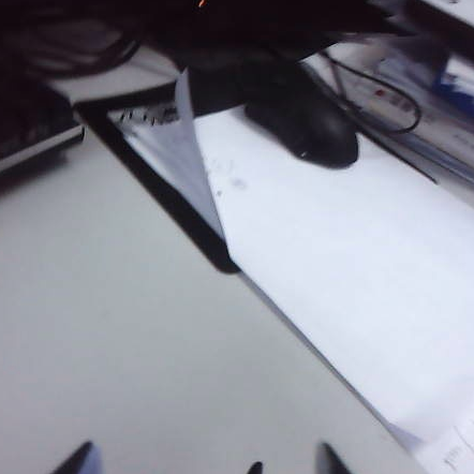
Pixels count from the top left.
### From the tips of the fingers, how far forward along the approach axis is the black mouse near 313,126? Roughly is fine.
0.34 meters or so.

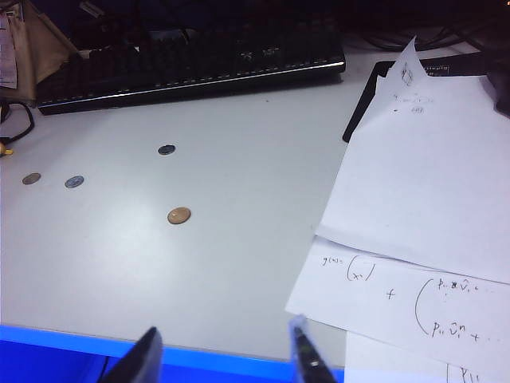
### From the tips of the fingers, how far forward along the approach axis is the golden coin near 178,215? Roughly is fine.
0.20 meters or so.

